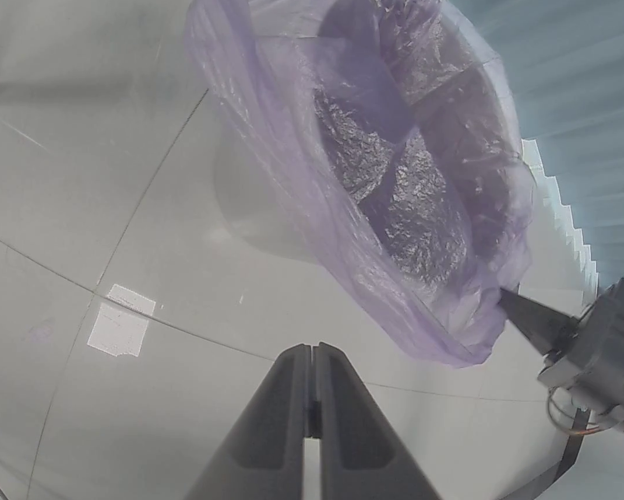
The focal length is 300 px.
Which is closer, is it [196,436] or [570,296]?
[196,436]

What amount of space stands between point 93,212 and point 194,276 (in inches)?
5.20

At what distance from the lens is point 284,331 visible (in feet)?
1.29

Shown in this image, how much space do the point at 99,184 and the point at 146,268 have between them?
4.06 inches

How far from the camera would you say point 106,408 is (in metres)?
0.28

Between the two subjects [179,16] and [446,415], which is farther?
[446,415]

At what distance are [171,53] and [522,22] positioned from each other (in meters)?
0.78

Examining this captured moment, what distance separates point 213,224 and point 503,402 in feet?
3.03

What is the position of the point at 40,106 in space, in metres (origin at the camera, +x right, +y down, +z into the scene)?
(-0.296, -0.142, 0.231)

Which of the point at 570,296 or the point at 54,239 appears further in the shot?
the point at 570,296

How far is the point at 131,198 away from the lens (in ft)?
0.97

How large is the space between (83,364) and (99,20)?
15.71 inches

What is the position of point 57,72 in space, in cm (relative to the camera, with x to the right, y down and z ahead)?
(-28.8, -18.5, 23.4)

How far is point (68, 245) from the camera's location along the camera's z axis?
0.857 ft

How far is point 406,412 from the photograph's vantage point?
20.64 inches

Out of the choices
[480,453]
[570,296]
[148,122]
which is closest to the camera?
[148,122]

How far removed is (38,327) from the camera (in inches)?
9.66

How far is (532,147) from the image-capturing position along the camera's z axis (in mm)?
843

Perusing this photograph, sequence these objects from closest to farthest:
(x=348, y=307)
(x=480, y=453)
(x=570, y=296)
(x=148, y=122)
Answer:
(x=148, y=122), (x=348, y=307), (x=480, y=453), (x=570, y=296)

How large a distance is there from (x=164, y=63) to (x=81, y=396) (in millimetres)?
395

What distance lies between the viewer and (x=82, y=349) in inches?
10.63

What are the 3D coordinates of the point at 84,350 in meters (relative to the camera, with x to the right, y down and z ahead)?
(-0.237, 0.115, 0.271)

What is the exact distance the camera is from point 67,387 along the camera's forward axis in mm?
259
